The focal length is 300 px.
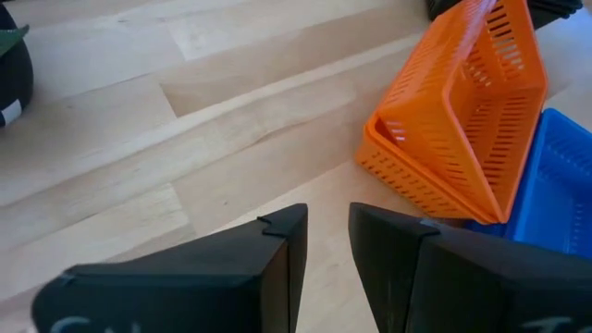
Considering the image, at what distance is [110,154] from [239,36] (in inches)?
6.16

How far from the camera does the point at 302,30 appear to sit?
1.011 ft

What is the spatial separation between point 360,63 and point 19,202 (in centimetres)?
30.5

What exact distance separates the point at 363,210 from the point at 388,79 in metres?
0.26

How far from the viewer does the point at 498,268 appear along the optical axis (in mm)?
44

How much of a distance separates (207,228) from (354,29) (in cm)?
26.1

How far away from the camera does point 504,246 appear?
56 millimetres

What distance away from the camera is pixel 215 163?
0.24 meters

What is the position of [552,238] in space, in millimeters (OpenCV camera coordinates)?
(239, 65, 278)

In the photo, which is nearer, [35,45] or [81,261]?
[81,261]

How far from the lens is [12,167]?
7.82 inches

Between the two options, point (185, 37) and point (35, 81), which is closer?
point (35, 81)

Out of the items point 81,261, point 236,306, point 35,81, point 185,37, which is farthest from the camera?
point 185,37

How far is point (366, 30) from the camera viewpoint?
332 mm

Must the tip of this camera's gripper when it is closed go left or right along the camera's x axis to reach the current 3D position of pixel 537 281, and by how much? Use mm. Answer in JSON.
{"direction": "right", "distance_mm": 19}

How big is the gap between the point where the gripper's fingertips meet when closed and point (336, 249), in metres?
0.14

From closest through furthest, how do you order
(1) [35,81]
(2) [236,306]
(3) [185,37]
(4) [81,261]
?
(2) [236,306] → (4) [81,261] → (1) [35,81] → (3) [185,37]

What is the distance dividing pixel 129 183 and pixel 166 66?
4.18 inches

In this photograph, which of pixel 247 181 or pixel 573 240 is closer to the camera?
pixel 247 181

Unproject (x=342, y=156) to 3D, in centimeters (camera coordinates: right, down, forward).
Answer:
(3.9, -1.1, 26.8)

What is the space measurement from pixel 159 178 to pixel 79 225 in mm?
58

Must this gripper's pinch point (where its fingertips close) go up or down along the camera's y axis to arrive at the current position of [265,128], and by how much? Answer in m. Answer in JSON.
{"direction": "up", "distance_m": 0.055}

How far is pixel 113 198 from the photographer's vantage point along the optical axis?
0.21m

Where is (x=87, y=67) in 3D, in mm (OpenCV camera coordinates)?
(-168, -82, 236)

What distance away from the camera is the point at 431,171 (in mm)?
220

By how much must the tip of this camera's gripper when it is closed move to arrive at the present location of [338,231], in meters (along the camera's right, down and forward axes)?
(0.022, 0.031, 0.134)

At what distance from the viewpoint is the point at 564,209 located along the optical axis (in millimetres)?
293
